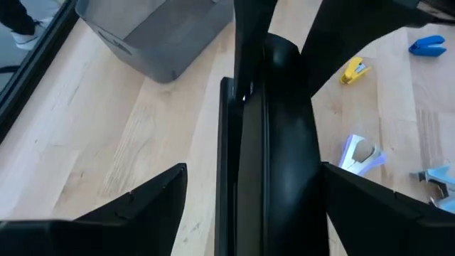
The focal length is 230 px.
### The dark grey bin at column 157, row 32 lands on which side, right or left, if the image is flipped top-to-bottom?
left

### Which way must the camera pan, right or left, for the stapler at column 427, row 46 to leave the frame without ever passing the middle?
left

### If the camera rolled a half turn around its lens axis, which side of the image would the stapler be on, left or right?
left

